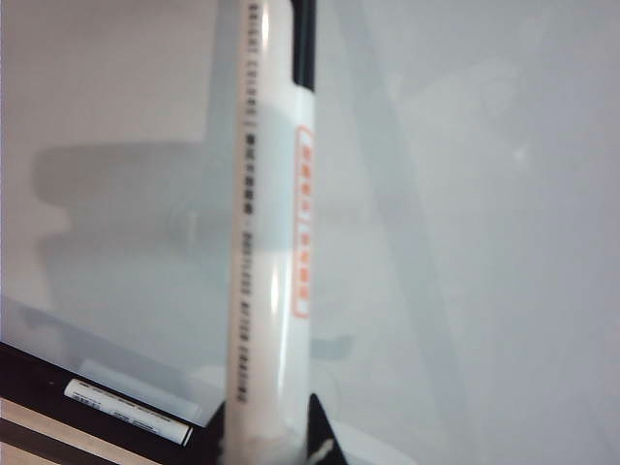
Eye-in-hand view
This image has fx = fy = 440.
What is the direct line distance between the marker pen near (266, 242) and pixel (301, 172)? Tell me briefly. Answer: It's about 1.5 cm.
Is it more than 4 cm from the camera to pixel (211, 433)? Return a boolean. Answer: True
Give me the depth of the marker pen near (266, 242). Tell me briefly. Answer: 7.8 cm.
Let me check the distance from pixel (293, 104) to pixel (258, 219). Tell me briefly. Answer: Looks like 2.2 cm.
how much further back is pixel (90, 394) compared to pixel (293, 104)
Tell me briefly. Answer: Estimated 28.1 cm.
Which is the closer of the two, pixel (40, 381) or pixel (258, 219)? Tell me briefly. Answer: Pixel (258, 219) sits closer.
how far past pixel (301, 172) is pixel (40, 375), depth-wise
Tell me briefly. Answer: Approximately 27.6 cm.
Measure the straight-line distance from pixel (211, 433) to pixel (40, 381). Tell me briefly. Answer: My estimate is 35.0 cm.
